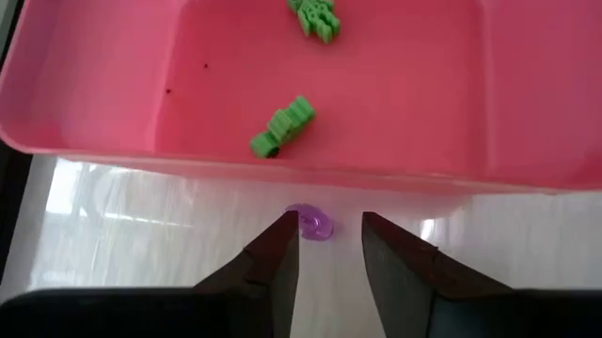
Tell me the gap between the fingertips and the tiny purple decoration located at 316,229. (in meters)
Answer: Distance is 0.031 meters.
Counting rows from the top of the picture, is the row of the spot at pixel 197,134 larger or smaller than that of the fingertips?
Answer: The row number is smaller for the spot at pixel 197,134.
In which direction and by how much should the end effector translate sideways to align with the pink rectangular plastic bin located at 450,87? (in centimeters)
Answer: Maybe 6.1 centimeters right.
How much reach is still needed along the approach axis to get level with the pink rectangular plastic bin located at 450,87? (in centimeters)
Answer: Estimated 5.6 centimeters.
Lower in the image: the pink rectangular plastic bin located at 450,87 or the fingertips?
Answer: The fingertips are lower in the image.
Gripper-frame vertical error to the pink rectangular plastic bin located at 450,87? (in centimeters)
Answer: Go 4.4 centimeters up.
